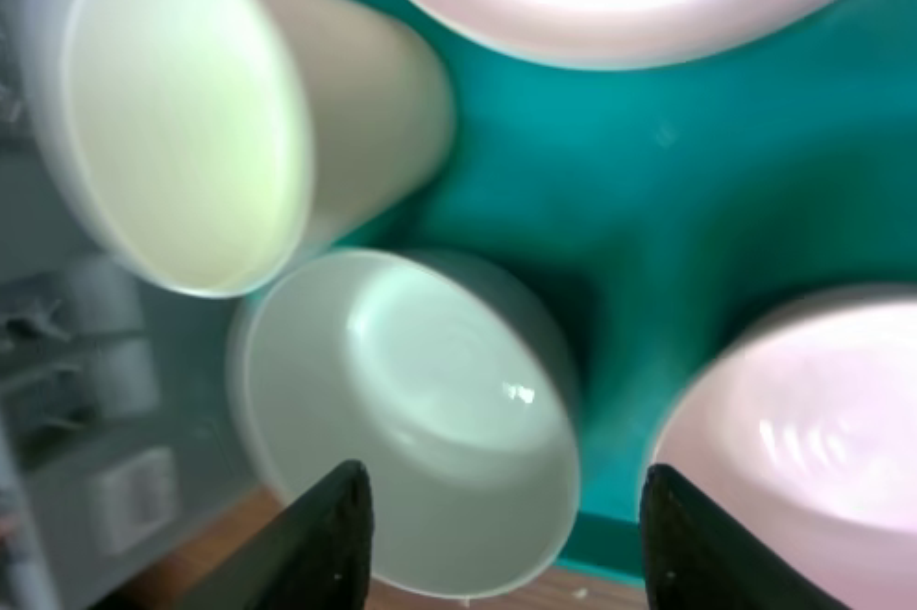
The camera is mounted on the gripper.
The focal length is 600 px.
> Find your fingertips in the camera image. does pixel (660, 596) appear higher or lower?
Pixel (660, 596) is lower in the camera image.
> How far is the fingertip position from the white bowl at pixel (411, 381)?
My estimate: 0.142m.
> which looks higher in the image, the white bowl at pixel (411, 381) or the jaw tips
In the image, the white bowl at pixel (411, 381) appears higher than the jaw tips.
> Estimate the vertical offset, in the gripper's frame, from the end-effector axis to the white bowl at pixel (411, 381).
It's 0.063m down.
